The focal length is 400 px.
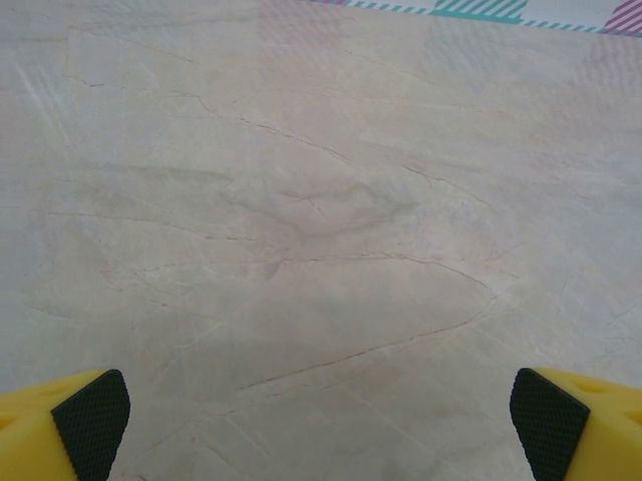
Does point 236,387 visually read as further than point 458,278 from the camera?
No

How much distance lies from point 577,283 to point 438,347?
83 mm

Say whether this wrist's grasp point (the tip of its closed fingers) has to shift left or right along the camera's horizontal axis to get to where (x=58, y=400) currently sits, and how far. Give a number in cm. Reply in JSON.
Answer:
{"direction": "left", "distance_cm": 4.9}

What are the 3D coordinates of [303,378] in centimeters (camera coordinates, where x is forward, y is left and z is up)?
(14.9, 0.4, -5.2)

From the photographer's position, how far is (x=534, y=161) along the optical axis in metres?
0.240

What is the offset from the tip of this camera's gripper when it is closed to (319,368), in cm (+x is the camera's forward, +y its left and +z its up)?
(5.9, -0.1, -1.4)

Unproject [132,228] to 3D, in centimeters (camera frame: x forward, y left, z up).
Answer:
(18.3, 8.5, 0.6)

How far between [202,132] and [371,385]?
16.7 cm

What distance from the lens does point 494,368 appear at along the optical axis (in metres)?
0.158

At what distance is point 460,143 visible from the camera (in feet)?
0.801

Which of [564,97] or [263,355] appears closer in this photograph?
[263,355]

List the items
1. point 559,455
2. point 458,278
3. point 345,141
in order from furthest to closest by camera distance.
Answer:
1. point 345,141
2. point 458,278
3. point 559,455

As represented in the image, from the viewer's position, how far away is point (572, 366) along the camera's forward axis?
0.161m

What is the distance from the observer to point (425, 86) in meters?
0.280

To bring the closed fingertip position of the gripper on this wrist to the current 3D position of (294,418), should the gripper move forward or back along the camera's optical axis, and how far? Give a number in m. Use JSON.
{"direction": "forward", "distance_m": 0.047}

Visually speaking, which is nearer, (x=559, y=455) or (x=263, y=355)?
(x=559, y=455)

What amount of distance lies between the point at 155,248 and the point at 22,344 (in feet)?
0.200

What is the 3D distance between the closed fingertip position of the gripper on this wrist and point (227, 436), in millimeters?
61

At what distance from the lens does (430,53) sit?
0.311 m

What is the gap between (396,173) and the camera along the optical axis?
0.222m

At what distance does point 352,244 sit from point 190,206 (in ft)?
0.269

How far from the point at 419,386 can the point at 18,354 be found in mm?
151

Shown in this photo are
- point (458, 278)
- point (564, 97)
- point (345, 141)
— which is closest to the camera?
point (458, 278)

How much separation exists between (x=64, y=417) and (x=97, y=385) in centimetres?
1.0

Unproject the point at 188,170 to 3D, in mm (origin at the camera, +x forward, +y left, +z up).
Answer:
(209, 68, 38)

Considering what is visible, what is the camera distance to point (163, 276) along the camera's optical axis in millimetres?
170

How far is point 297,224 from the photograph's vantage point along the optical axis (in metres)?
0.194
